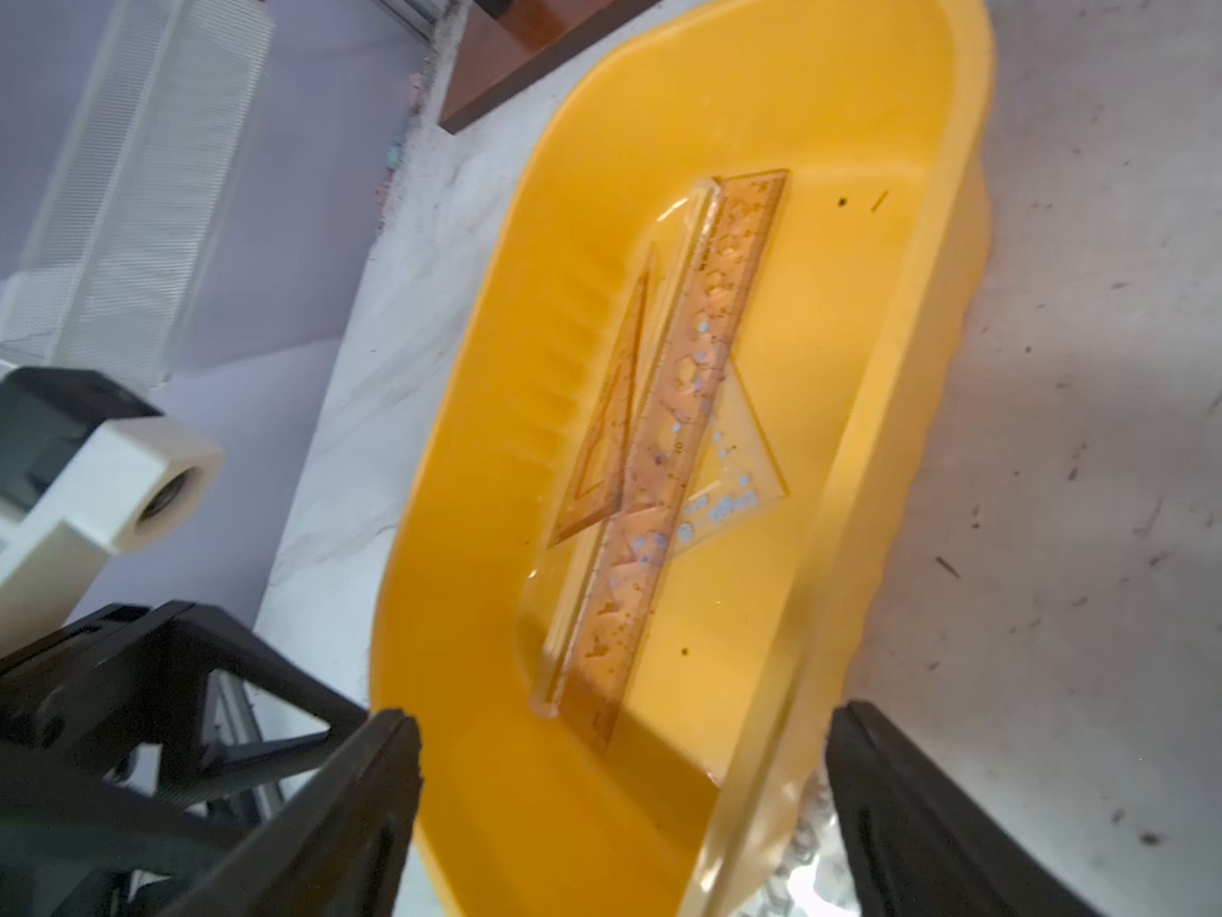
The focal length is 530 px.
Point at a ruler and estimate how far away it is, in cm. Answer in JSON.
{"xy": [704, 319], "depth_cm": 21.7}
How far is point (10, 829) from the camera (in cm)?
13.0
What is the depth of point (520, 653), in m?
0.237
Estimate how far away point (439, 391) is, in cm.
37.2
